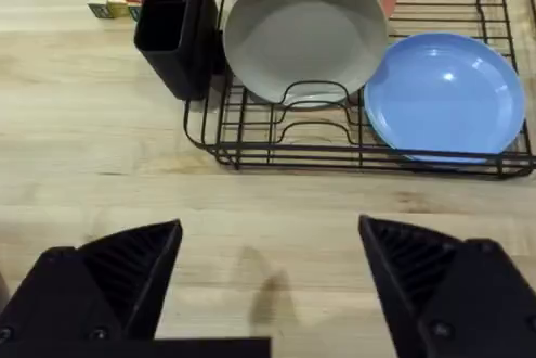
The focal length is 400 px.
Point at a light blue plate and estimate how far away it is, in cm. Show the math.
Pixel: (445, 98)
Edges: (364, 88), (524, 96)
Size in pixels = sqrt((524 - 364)**2 + (96 - 88)**2) = 160 px
Actual size ~ 17.8 cm
Distance from the camera = focal length * actual size / size in pixels = 400 * 17.8 / 160 = 44.5 cm
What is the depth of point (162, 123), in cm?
52.5
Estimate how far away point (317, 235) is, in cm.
45.8
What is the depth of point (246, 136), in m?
0.51
